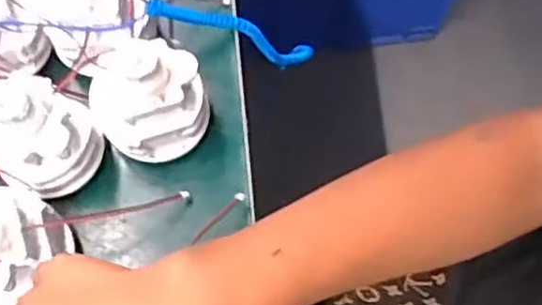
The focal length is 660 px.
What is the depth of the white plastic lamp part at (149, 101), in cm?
42.3
